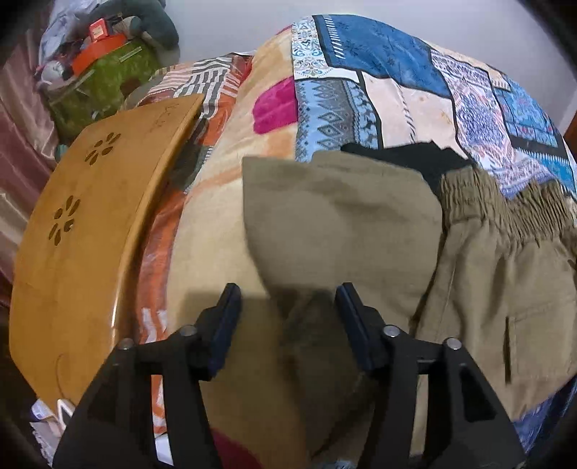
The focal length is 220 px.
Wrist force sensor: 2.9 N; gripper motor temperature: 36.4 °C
Operator: In this picture, how far from the camera is pixel 110,267?
Robot: about 15.6 centimetres
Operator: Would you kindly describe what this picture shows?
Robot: Two black gripper fingers reach over olive-khaki clothing lying on a colourful patterned blanket, with an orange-yellow panel bearing dark paw prints on the left.
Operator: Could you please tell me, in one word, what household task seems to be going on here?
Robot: Laundry
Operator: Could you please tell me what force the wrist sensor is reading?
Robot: 2.9 N
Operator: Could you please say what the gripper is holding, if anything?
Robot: Nothing; its jaws look open
Operator: Is the beige-orange blanket at 223,173 nearer than 30 centimetres to the camera or not?
Robot: yes
